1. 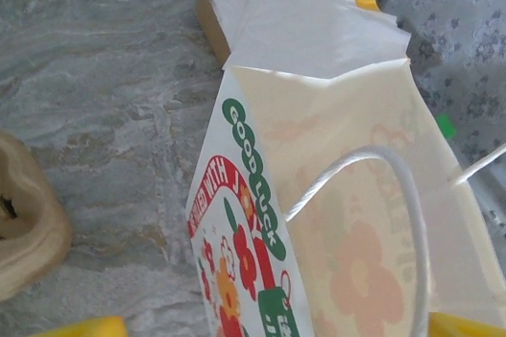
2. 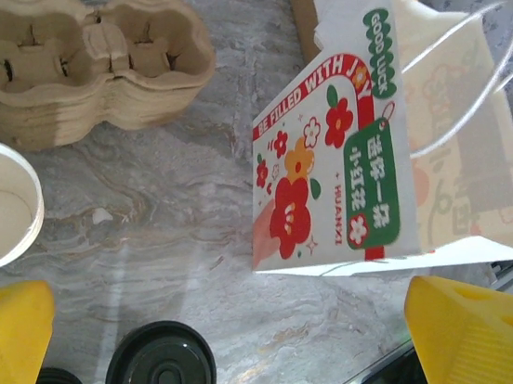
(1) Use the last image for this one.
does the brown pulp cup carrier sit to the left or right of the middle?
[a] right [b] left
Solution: b
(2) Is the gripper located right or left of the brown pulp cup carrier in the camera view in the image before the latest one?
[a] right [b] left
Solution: a
